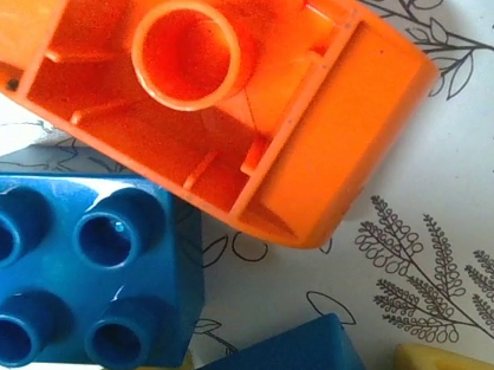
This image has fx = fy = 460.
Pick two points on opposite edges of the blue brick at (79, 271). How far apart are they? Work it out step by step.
Actual span ≈ 3.5 cm
Edges: (75, 148), (83, 363)
Span in pixels = √((83 - 75)² + (363 - 148)²) = 215 px
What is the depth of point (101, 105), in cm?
6.4
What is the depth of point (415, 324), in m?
0.09
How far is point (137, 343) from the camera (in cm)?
7.0
